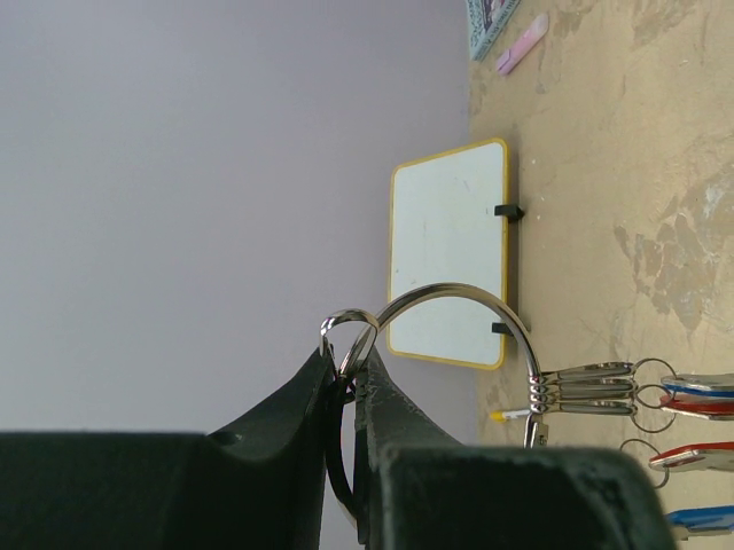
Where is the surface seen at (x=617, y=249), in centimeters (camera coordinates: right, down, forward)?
(21.4, -2.6, 38.7)

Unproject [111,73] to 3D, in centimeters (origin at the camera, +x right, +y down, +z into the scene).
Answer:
(-41.5, -32.7, 70.2)

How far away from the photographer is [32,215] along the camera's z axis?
0.66 metres

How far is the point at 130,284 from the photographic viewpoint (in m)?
0.67

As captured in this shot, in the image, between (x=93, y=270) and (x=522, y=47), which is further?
(x=93, y=270)

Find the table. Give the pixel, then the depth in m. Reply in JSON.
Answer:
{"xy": [619, 138], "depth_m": 0.387}

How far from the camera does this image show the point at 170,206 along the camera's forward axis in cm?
68.8

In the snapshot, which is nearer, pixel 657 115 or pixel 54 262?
pixel 657 115

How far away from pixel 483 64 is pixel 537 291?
16.00 inches

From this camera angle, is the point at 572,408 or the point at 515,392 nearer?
the point at 572,408

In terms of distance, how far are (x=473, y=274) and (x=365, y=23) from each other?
50.7 cm

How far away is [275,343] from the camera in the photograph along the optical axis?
0.69 m

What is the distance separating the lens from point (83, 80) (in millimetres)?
693

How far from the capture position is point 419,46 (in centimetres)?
79.4

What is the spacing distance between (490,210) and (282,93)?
0.41 metres

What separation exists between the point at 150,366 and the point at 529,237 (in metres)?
0.56

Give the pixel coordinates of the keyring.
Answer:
(459, 300)

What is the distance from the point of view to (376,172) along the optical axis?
748 mm

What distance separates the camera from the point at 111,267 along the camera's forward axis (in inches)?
26.20
